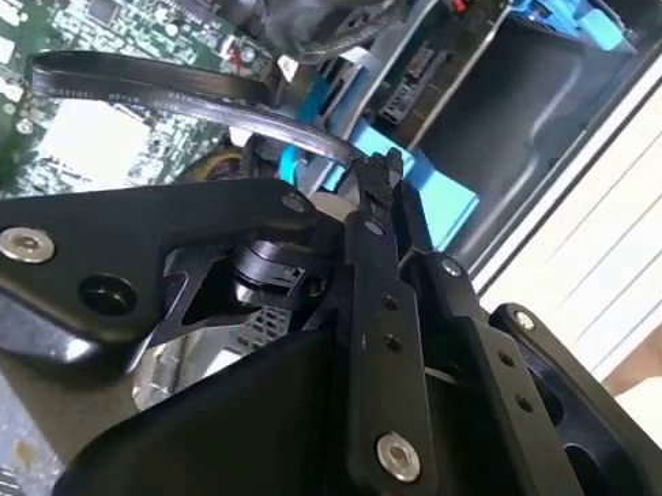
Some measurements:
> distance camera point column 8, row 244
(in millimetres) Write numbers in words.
seventy millimetres
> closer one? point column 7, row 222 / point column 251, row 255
point column 7, row 222
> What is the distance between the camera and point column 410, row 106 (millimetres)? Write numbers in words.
one hundred eighty-two millimetres
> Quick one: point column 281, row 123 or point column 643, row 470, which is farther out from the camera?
point column 281, row 123
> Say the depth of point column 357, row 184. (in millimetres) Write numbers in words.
one hundred thirty-five millimetres
